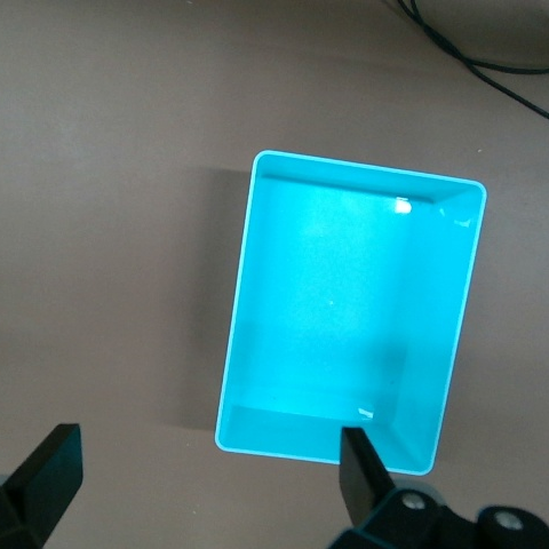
Q: With respect to the gripper, is the turquoise bin located at (357, 262) located on the left or on the right?
A: Right
Q: Check the wrist cam and decide if the hand goes up or down to aim at the turquoise bin located at (357, 262).
A: Up
Q: Distance the end effector must still advance to draw level with the turquoise bin located at (357, 262)? Round it. Spell it out.
A: Forty centimetres
